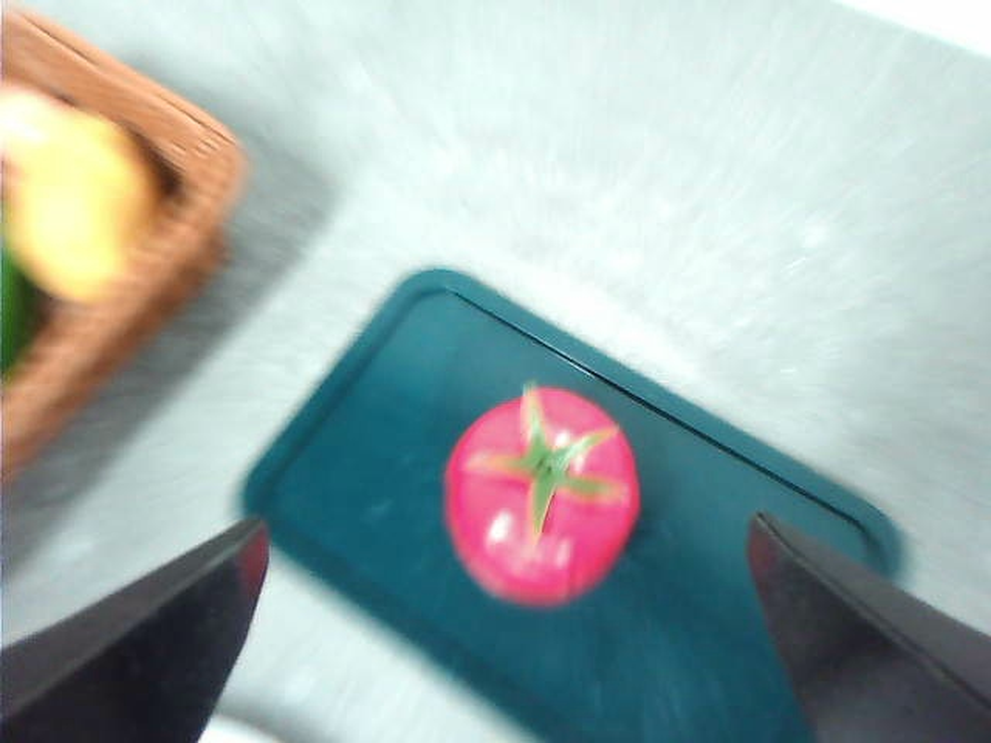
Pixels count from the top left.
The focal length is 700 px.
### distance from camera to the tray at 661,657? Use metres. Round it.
Approximately 0.29 m.

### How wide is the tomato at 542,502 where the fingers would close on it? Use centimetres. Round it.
Approximately 8 cm.

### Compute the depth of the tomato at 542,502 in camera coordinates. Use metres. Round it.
Approximately 0.25 m.

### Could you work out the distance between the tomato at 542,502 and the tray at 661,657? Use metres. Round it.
Approximately 0.10 m.

